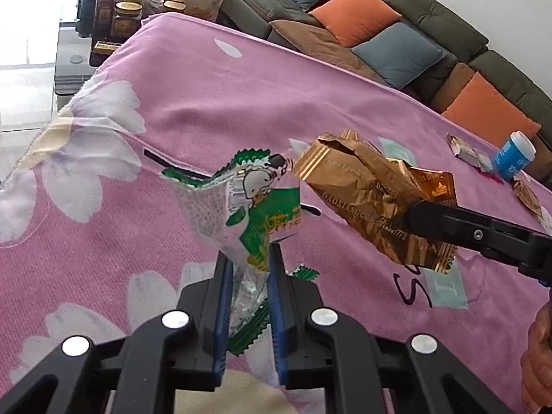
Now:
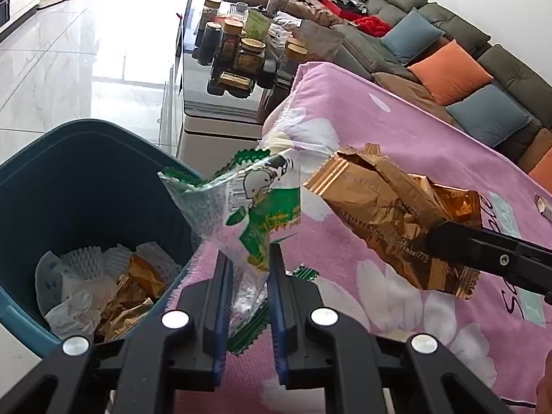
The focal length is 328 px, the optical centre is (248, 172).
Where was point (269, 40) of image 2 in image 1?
[148, 1]
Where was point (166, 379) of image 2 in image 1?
on the gripper
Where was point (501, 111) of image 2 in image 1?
[412, 48]
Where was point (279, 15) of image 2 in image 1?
out of view
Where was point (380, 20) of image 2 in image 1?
out of view
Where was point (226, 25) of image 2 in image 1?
out of view
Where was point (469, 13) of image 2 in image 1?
out of view
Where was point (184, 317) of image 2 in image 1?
on the gripper
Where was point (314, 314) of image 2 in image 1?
on the gripper
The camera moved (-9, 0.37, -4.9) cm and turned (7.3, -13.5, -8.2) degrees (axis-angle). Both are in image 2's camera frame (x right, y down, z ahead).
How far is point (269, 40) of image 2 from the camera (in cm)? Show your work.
Same point in image 1: (148, 1)
Lens distortion: too large to triangulate
Depth by eye ≈ 106.8 cm
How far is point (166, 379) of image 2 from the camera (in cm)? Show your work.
Same point in image 1: it moves with the camera, so can't triangulate
Depth by eye ≈ 5.7 cm
